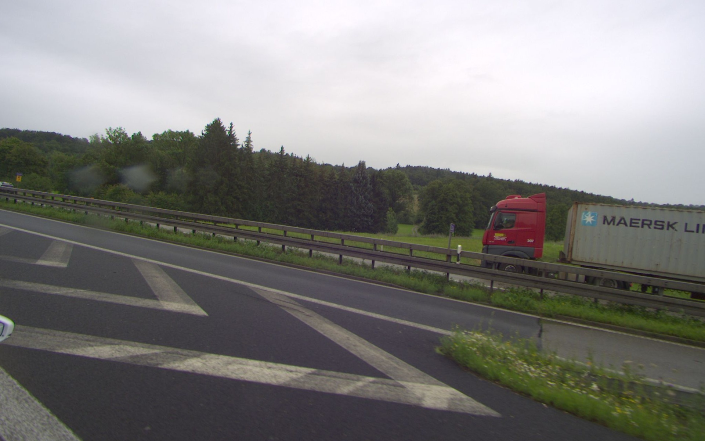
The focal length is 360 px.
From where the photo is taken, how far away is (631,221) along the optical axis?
1457 cm

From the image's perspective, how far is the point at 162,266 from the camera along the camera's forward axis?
8.96 m

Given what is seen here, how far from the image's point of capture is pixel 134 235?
1661 centimetres

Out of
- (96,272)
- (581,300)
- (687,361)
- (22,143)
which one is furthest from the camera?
(22,143)

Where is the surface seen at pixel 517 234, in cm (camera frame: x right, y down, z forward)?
(736, 19, 1636)

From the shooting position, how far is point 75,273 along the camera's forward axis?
269 inches

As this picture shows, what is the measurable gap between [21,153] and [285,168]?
46.8m

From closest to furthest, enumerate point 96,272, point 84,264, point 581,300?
1. point 96,272
2. point 84,264
3. point 581,300

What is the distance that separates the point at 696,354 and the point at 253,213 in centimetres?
7095

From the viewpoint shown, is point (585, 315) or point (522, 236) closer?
point (585, 315)

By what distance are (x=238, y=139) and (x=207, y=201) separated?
13.9 metres

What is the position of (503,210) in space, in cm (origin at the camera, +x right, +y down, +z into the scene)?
(707, -89, 1707)

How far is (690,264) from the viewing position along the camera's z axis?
13.7m

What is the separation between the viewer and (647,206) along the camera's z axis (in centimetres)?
1436

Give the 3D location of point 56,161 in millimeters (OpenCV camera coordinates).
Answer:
(-65034, -14533, 79172)

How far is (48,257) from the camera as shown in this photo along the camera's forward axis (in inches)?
321

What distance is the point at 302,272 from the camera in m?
11.2

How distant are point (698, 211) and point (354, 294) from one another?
46.3ft

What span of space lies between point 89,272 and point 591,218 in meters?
17.2

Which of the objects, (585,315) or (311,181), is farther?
(311,181)

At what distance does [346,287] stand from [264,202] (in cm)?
6673

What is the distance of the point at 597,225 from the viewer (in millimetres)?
15085
